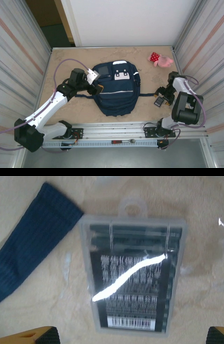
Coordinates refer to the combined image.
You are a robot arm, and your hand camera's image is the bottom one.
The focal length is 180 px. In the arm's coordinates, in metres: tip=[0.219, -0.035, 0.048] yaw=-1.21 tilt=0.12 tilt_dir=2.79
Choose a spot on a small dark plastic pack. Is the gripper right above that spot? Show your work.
Small dark plastic pack: pixel (132, 277)
Where the gripper would land: (138, 299)
Gap right in the picture ≈ -0.003 m
Gap up in the picture ≈ 0.016 m
Picture right, in the arm's axes = (cos(yaw), sin(yaw)) = (cos(-1.21), sin(-1.21)) = (0.353, -0.936)
Picture up, in the arm's axes = (-sin(yaw), cos(yaw)) = (0.936, 0.353)
Move = gap right × picture right + gap up × picture up = -0.003 × (0.353, -0.936) + 0.016 × (0.936, 0.353) = (0.014, 0.008) m
Goal = tip + move = (0.219, -0.035) + (0.014, 0.008) = (0.233, -0.027) m
Distance to move = √(0.014² + 0.008²) = 0.016 m
Lined up (within 0.02 m)? 0.016 < 0.02, so yes
